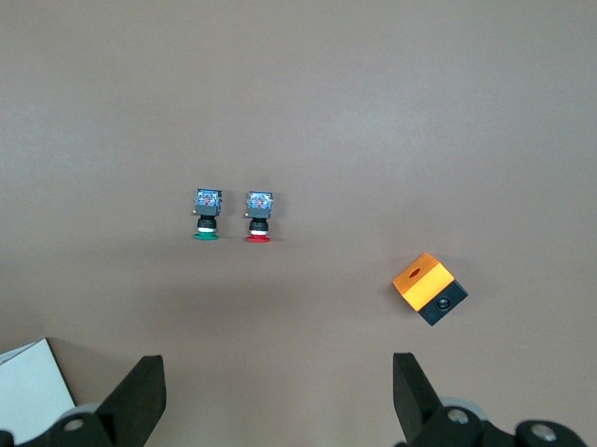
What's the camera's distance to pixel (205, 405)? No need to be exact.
approx. 67 centimetres
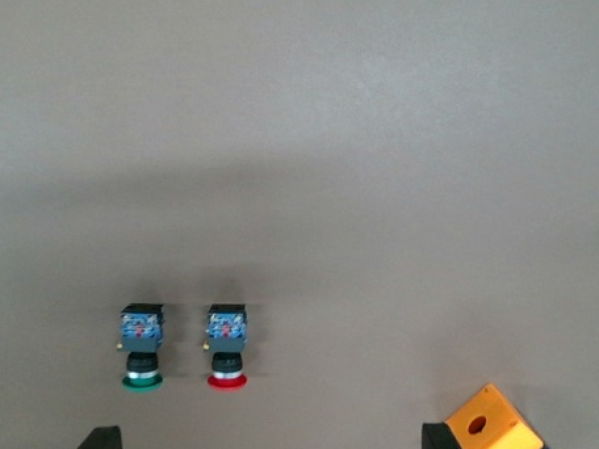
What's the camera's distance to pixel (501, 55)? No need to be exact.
approx. 45 centimetres
